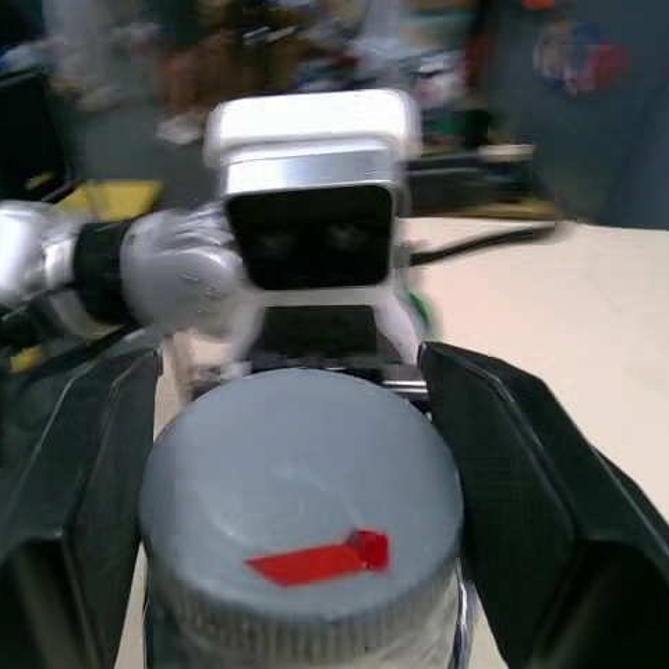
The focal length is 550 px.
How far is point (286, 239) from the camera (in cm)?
13.9
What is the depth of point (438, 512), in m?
0.07
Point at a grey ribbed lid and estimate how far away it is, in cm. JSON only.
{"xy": [287, 460], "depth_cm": 8.1}
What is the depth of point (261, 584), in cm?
6.6
